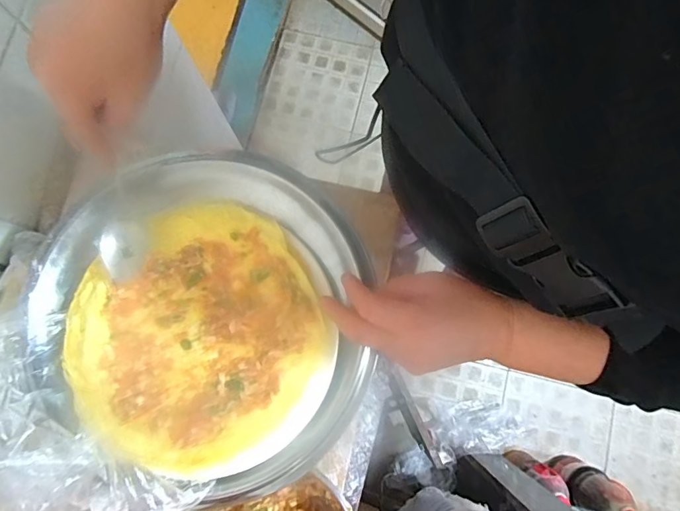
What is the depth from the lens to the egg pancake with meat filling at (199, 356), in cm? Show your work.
Edge pixels: (199, 203), (199, 479)
True span parallel to the image plane ≈ 24.1 cm
Apparent span = 479 − 203 = 276 px
Focal length ≈ 440 px
Depth = focal length × true span ÷ apparent span = 440 × 24.1 ÷ 276 = 38.4 cm
